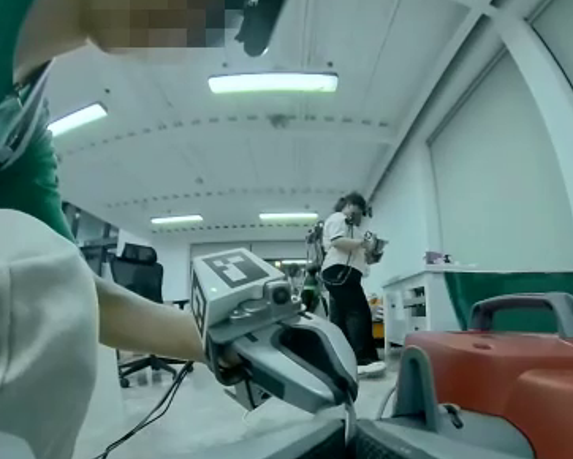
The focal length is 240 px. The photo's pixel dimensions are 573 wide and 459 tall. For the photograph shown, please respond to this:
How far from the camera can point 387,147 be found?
336.8 centimetres

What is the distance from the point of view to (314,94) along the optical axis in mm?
2772

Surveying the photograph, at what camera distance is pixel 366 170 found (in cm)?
410.1

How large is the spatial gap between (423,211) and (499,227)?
1.031 meters

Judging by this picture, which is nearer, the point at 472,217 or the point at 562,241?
the point at 562,241

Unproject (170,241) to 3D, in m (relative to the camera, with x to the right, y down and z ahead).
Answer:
(-2.924, 0.191, 6.147)

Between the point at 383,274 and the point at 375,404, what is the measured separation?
9.746 feet

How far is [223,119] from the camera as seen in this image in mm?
3230

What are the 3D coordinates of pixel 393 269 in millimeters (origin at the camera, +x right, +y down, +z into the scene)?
(1543, 541, 3239)

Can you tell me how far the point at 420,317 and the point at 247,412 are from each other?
1346 mm

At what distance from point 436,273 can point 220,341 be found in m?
1.695

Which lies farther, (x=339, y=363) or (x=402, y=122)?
(x=402, y=122)

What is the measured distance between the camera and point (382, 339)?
264.3cm

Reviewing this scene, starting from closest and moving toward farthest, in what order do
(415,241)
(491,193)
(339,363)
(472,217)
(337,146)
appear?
(339,363), (491,193), (472,217), (415,241), (337,146)

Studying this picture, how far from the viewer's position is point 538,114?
43.37 inches

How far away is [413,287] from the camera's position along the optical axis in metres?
1.654

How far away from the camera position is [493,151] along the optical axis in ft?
5.186

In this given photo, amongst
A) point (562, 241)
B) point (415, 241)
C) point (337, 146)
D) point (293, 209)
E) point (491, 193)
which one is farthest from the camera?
point (293, 209)

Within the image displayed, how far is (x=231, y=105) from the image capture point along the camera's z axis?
3000 mm

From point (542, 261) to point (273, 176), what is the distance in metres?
4.076

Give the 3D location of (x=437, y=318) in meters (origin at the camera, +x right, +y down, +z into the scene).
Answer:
(1.042, 0.584, 1.359)

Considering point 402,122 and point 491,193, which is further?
point 402,122

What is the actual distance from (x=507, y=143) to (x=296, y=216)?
12.934 feet
